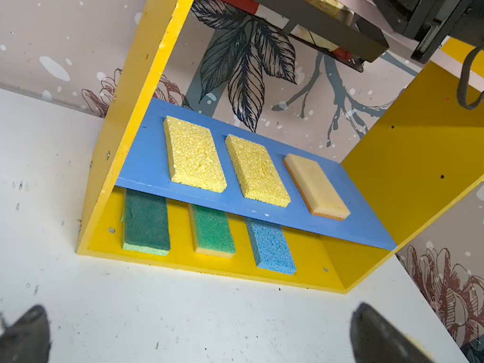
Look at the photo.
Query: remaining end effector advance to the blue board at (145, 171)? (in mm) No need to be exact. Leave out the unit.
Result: 267
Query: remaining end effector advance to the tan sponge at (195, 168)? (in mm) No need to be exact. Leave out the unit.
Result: 292
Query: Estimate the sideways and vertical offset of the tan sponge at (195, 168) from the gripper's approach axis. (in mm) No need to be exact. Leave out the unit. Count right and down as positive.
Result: -3, 134
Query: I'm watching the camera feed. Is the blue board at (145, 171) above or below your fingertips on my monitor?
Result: above
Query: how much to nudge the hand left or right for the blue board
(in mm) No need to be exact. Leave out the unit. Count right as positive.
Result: -65
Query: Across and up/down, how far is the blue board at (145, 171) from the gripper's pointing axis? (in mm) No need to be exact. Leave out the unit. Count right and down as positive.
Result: -65, 124
